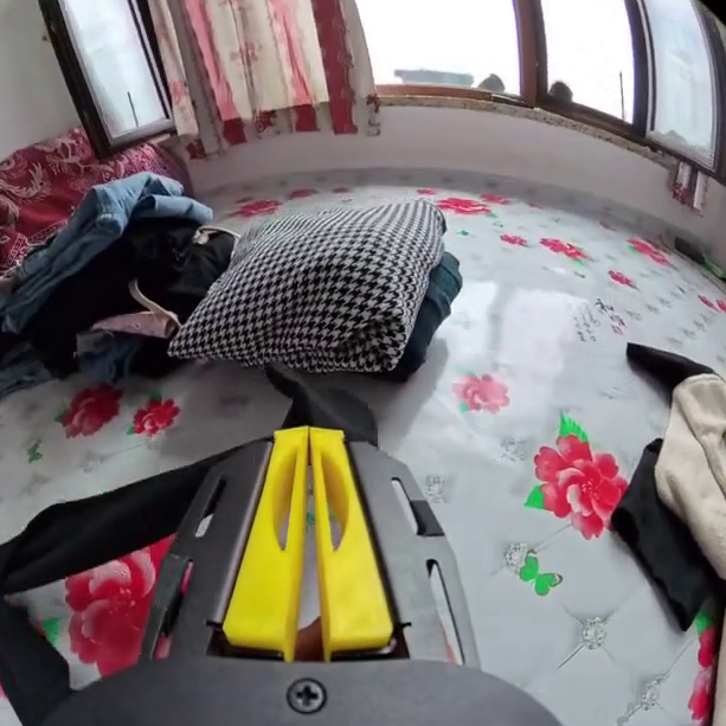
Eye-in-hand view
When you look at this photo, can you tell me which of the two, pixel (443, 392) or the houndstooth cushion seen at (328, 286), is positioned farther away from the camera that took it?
pixel (443, 392)
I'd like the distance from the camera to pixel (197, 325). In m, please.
It's roughly 0.346 m from the lens.
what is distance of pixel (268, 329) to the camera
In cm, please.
About 34.5 cm from the camera.
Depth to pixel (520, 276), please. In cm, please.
Estimated at 69.6 cm.
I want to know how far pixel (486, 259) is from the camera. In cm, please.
Close to 74.8 cm.
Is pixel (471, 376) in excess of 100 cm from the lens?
no
